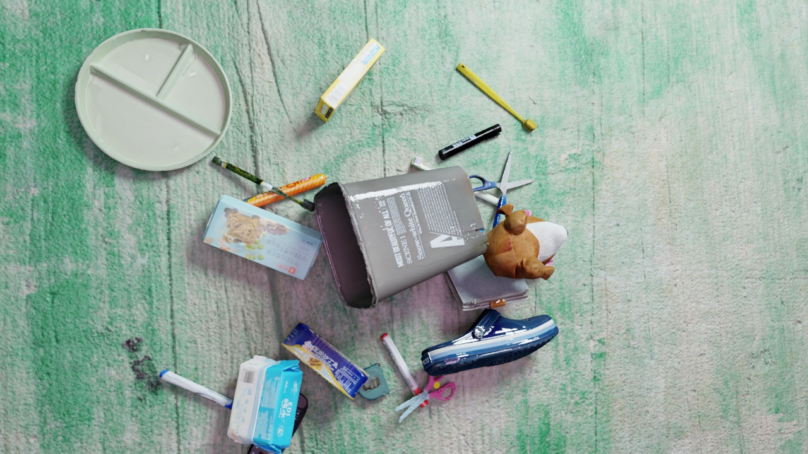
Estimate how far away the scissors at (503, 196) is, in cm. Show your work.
Edge pixels: (469, 178), (512, 153)
Physical span across the line of sight ≈ 9.0 cm
Span in pixels = √((512 - 469)² + (178 - 153)²) = 50 px
Focal length ≈ 580 px
Distance = focal length × physical span / span in pixels = 580 × 9.0 / 50 = 104.4 cm
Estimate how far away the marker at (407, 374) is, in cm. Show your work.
Edge pixels: (383, 333), (425, 406)
Physical span across the line of sight ≈ 14.6 cm
Span in pixels = √((425 - 383)² + (406 - 333)²) = 84 px
Distance = focal length × physical span / span in pixels = 580 × 14.6 / 84 = 100.8 cm
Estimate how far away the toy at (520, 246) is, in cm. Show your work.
Edge pixels: (487, 238), (554, 268)
Physical span across the line of sight ≈ 12.5 cm
Span in pixels = √((554 - 487)² + (268 - 238)²) = 73 px
Distance = focal length × physical span / span in pixels = 580 × 12.5 / 73 = 99.3 cm
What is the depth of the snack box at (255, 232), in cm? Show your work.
Edge pixels: (210, 216), (316, 257)
Physical span across the line of sight ≈ 18.3 cm
Span in pixels = √((316 - 210)² + (257 - 216)²) = 114 px
Distance = focal length × physical span / span in pixels = 580 × 18.3 / 114 = 93.1 cm
